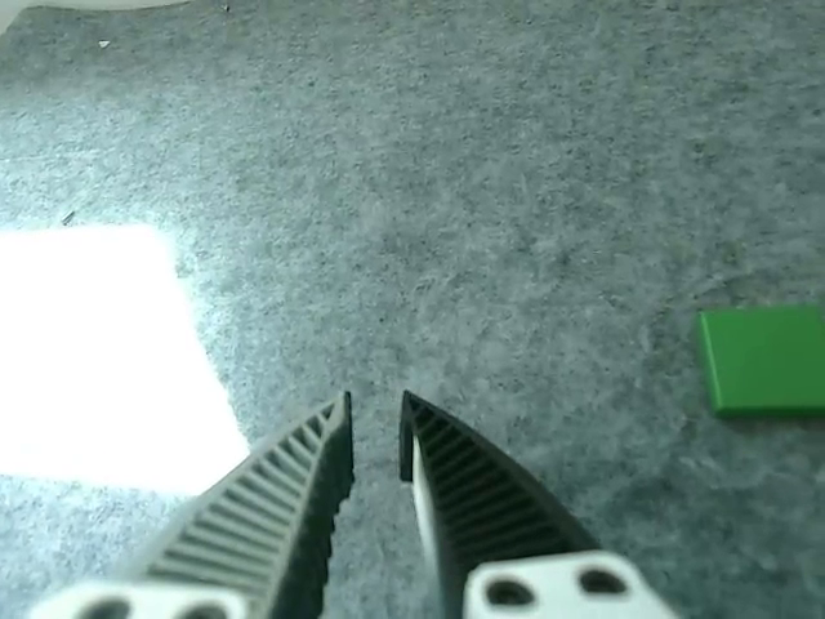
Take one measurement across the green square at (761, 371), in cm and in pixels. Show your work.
Real size ≈ 3.3 cm
Edge pixels: (760, 307), (762, 416)
Apparent size = √((762 - 760)² + (416 - 307)²) = 109 px
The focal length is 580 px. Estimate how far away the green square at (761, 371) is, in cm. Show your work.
Depth = focal length · real size / apparent size = 580 · 3.3 / 109 = 17.6 cm
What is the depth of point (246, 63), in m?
0.32
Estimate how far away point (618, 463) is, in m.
0.17
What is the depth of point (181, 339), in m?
0.23
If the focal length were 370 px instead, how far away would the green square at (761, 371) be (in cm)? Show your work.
Depth = focal length · real size / apparent size = 370 · 3.3 / 109 = 11.2 cm
